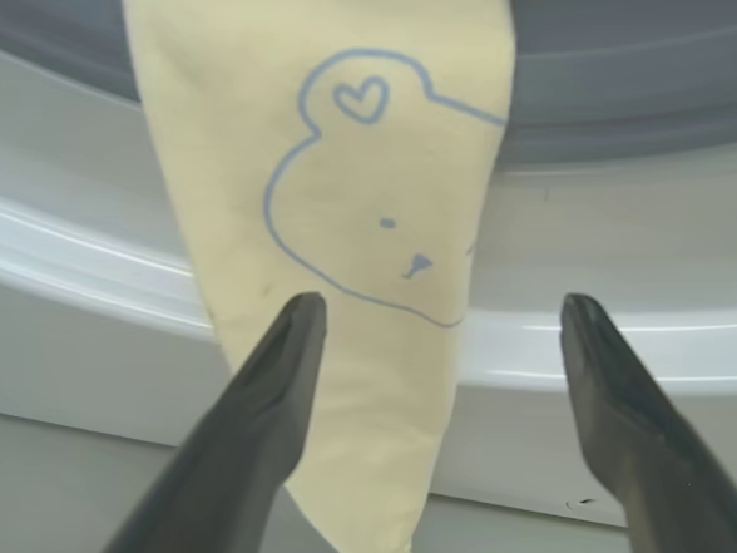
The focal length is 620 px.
3D distance between pixel (720, 133) and pixel (578, 53) (centimetres)	3
3D distance between pixel (603, 241) and pixel (677, 309) (centimetres)	3
Distance (pixel (392, 174), pixel (251, 423)) (centimetres)	5
distance camera to pixel (677, 309) (centimetres)	15
